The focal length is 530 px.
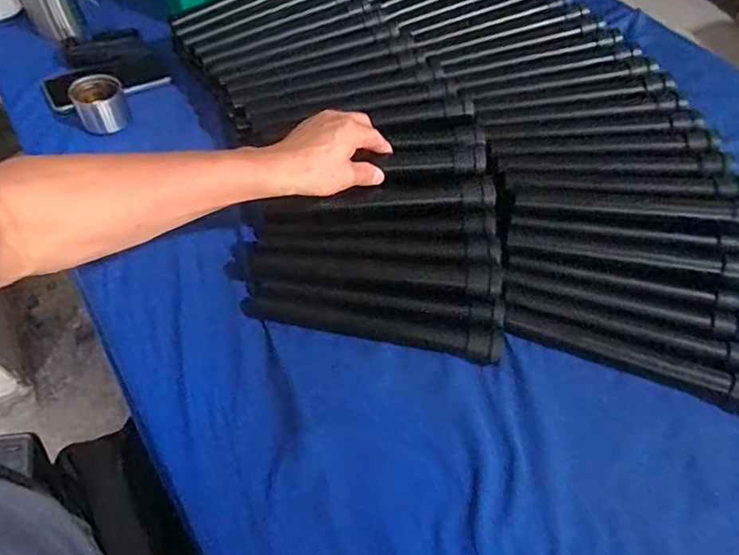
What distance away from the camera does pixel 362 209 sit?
57.9 cm

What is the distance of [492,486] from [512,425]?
0.059 metres

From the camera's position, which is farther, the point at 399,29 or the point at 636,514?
the point at 399,29

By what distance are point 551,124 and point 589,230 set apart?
0.152 metres

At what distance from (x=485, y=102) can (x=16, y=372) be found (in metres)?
1.152

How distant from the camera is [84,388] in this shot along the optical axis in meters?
1.212

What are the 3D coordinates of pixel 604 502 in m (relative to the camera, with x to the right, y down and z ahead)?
(0.199, 0.191, 0.443)

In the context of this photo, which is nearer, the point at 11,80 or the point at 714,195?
the point at 714,195

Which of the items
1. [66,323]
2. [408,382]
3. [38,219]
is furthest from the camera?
[66,323]

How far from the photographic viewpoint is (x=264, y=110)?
0.647m

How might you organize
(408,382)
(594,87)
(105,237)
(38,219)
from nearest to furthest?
(38,219)
(105,237)
(408,382)
(594,87)

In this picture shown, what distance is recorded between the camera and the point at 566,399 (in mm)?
494

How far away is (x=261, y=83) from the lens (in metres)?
0.679

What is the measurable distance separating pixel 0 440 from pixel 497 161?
0.587m

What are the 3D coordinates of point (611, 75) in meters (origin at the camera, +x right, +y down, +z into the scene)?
(0.305, -0.254, 0.684)

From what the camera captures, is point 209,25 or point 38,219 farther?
point 209,25

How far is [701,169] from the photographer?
0.573 meters

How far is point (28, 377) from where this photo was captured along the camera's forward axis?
1187 mm

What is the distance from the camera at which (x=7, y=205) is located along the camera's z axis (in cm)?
35.2

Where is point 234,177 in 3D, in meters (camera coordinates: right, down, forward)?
(-0.117, -0.086, 0.463)

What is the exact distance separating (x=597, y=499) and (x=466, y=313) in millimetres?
197

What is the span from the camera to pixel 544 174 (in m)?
0.602

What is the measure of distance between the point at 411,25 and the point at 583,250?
400 millimetres
